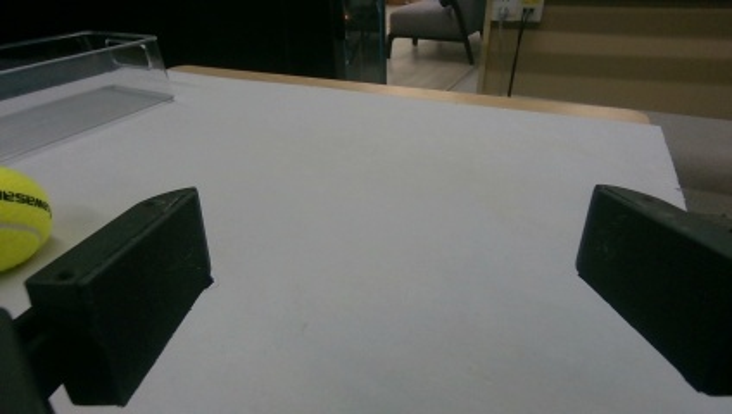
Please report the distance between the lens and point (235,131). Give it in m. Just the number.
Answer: 0.398
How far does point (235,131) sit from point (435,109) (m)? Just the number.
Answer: 0.219
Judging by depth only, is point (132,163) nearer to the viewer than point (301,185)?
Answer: no
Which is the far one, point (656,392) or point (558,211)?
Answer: point (558,211)
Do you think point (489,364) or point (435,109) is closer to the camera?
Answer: point (489,364)
